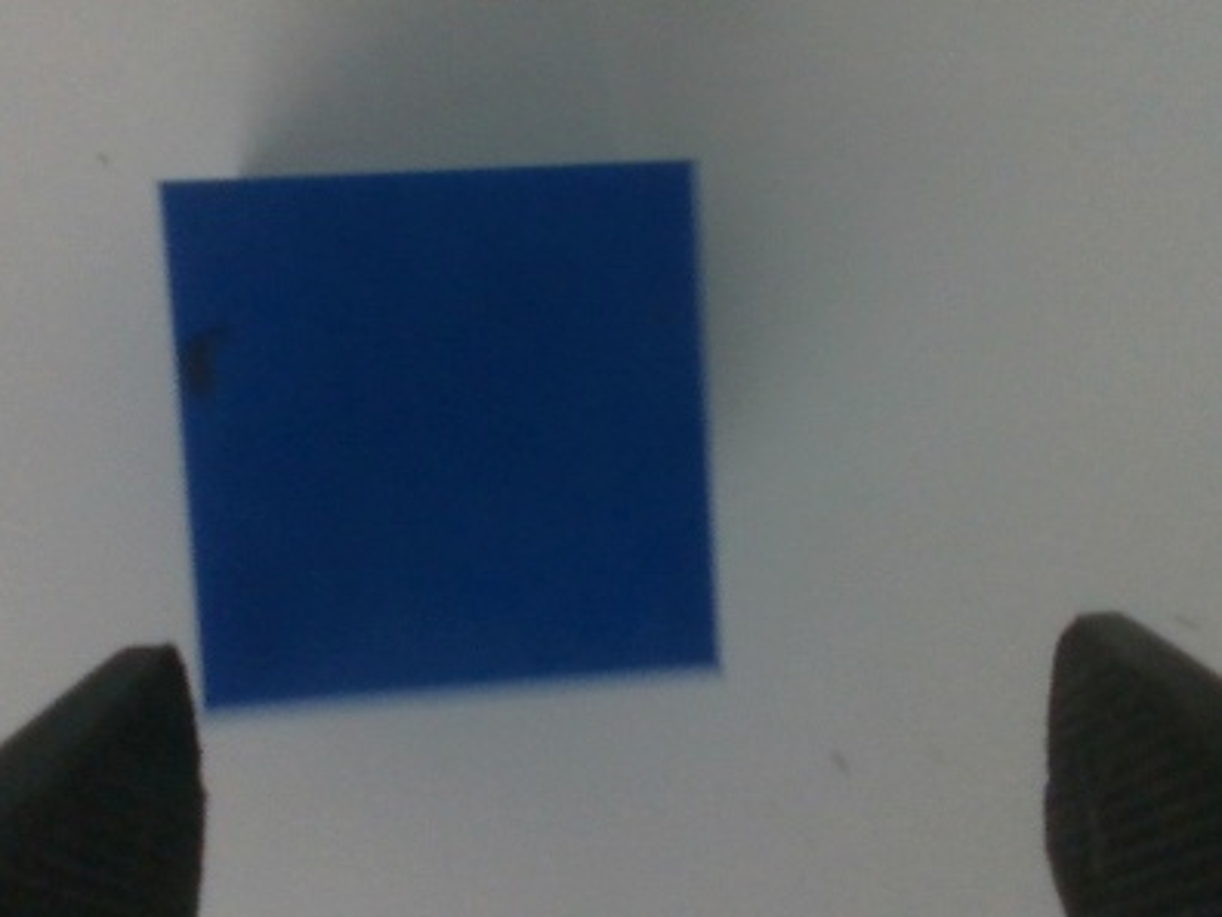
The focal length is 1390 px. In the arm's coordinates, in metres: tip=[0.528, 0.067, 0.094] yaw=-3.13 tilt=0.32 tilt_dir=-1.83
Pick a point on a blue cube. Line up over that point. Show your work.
Blue cube: pixel (439, 325)
Where the gripper would land: (615, 652)
Offset right in the image ≈ -0.017 m
Offset up in the image ≈ 0.034 m
Image right, in the arm's axes = (cos(yaw), sin(yaw)) = (cos(-3.13), sin(-3.13)) = (-1.000, -0.012)
Image up, in the arm's axes = (-sin(yaw), cos(yaw)) = (0.012, -1.000)
Move = offset right × image right + offset up × image up = -0.017 × (-1.000, -0.012) + 0.034 × (0.012, -1.000) = (0.017, -0.034) m
New position = tip + move = (0.528, 0.067) + (0.017, -0.034) = (0.545, 0.033) m
Distance to move = √(0.017² + (-0.034)²) = 0.038 m
Lined up before moving (within 0.02 m)? 0.038 ≥ 0.02, so no
